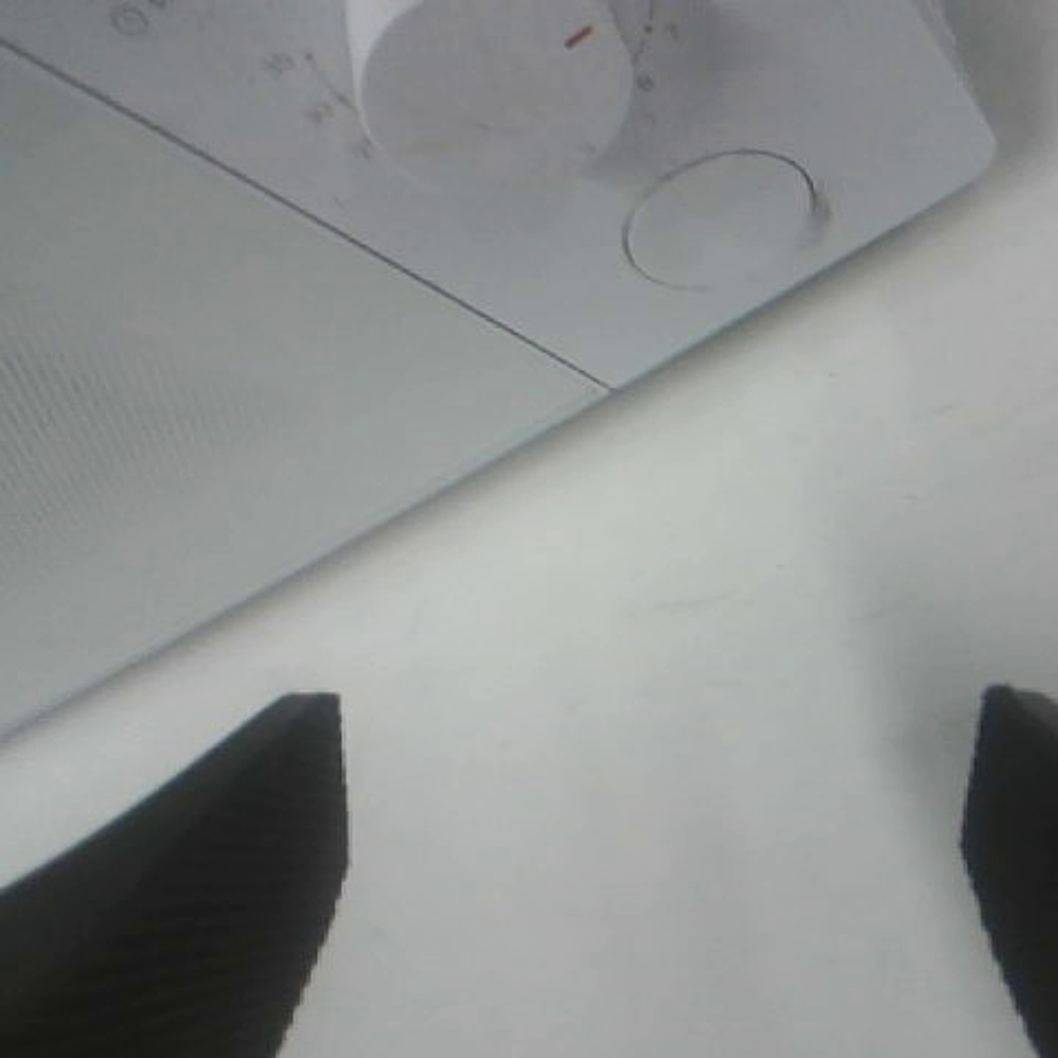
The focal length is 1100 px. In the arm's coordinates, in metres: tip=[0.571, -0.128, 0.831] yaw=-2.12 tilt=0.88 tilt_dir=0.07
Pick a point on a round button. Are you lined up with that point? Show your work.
Round button: pixel (719, 214)
Spot straight below the gripper: (947, 798)
Error right in the image ≈ -0.019 m
Error up in the image ≈ 0.101 m
Image right, in the arm's axes = (cos(yaw), sin(yaw)) = (cos(-2.12), sin(-2.12)) = (-0.522, -0.853)
Image up, in the arm's axes = (-sin(yaw), cos(yaw)) = (0.853, -0.522)
Move = error right × image right + error up × image up = -0.019 × (-0.522, -0.853) + 0.101 × (0.853, -0.522) = (0.096, -0.037) m
New position = tip + move = (0.571, -0.128) + (0.096, -0.037) = (0.667, -0.165) m
Distance to move = √(0.096² + (-0.037)²) = 0.103 m
Lined up (within 0.02 m)? 0.103 ≥ 0.02, so no
